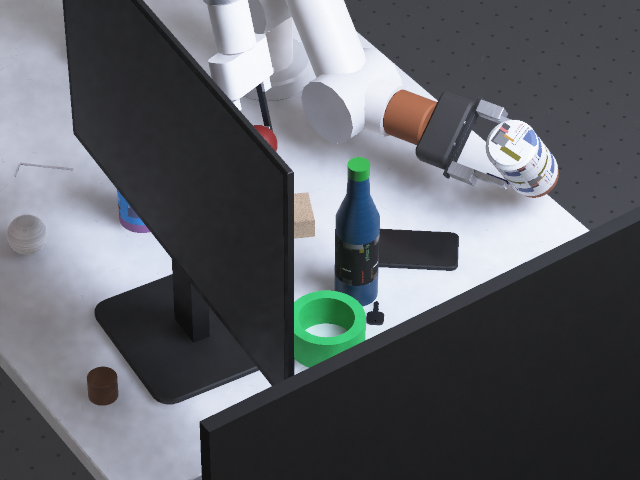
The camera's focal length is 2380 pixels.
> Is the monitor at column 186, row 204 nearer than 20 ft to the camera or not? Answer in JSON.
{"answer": true}
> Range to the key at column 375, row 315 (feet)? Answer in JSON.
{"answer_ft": 10.7}
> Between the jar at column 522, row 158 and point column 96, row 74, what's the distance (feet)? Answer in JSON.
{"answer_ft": 1.9}
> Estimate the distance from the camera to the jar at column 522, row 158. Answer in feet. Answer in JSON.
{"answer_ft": 10.6}
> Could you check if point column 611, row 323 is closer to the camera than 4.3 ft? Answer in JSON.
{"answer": false}
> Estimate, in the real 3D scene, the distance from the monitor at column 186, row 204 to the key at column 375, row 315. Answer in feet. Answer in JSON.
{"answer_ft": 1.2}
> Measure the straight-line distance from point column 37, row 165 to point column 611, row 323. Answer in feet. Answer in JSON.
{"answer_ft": 3.1}
